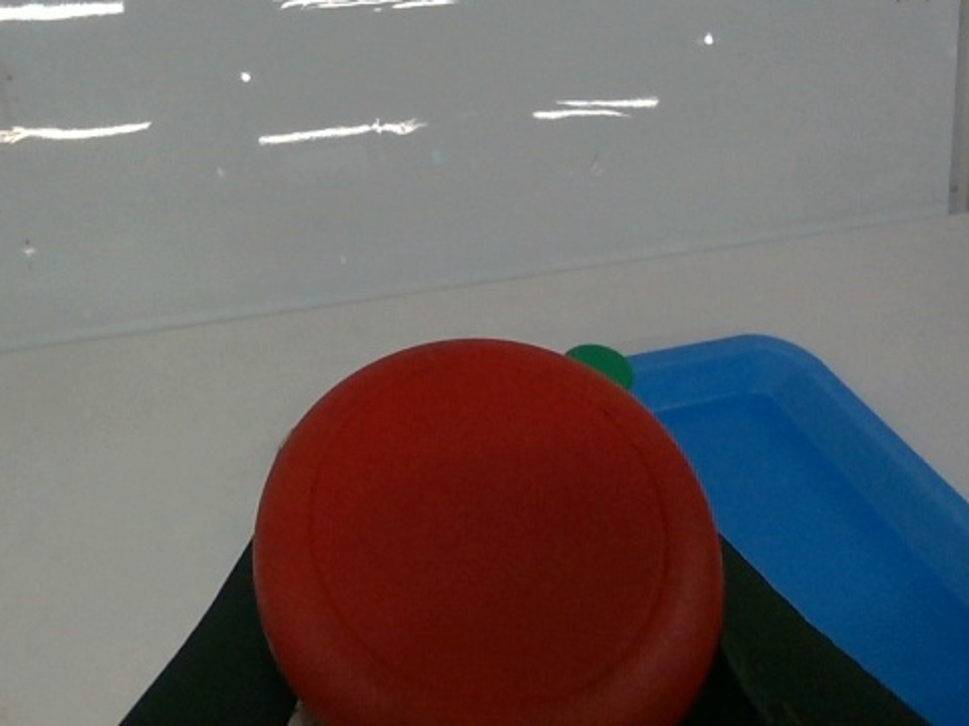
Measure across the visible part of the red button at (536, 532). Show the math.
Actual size ≈ 3.9 cm
Endpoints: (255, 532), (717, 532)
Size in the image = 717 - 255 = 462 px
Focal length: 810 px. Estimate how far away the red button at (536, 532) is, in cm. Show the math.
Distance from the camera = focal length · actual size / size in the image = 810 · 3.9 / 462 = 6.8 cm
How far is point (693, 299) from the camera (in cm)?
60.7
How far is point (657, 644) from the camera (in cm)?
6.2
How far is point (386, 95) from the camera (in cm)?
58.5
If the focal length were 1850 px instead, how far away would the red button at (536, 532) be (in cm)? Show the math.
Distance from the camera = focal length · actual size / size in the image = 1850 · 3.9 / 462 = 15.6 cm
